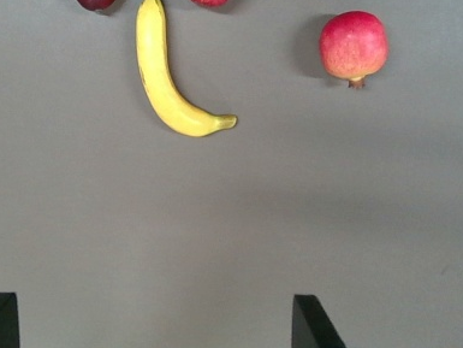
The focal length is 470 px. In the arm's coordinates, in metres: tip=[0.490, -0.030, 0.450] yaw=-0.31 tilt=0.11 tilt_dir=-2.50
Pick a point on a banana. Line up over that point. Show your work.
Banana: at (184, 118)
Going straight down, the gripper lands at: (197, 132)
Offset right in the image ≈ -0.015 m
Offset up in the image ≈ 0.018 m
Image right, in the arm's axes = (cos(yaw), sin(yaw)) = (cos(-0.31), sin(-0.31)) = (0.952, -0.305)
Image up, in the arm's axes = (-sin(yaw), cos(yaw)) = (0.305, 0.952)
Move = offset right × image right + offset up × image up = -0.015 × (0.952, -0.305) + 0.018 × (0.305, 0.952) = (-0.009, 0.022) m
Target = tip + move = (0.490, -0.030) + (-0.009, 0.022) = (0.481, -0.008) m
Length of the move = √((-0.009)² + 0.022²) = 0.024 m
Lined up already (within 0.02 m)? 0.024 ≥ 0.02, so no
